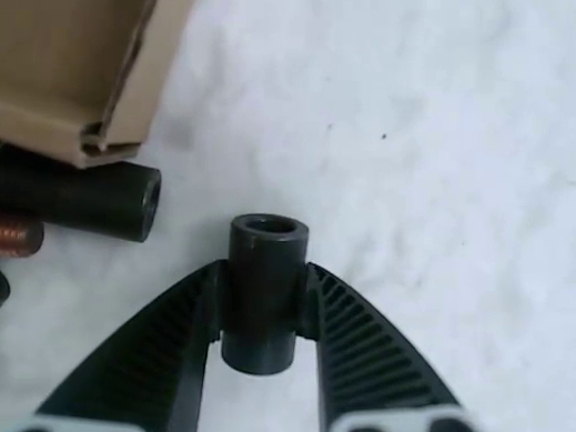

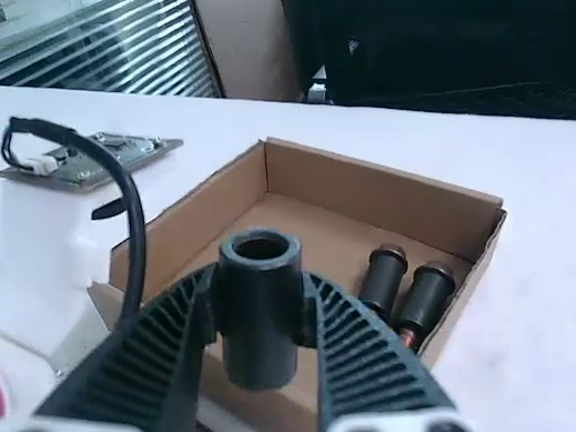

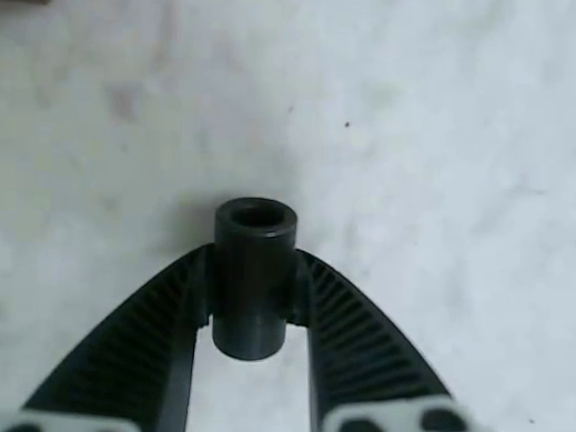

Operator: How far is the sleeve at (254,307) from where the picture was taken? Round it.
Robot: From the viewpoint of this photo, the sleeve at (254,307) is 4 in away.
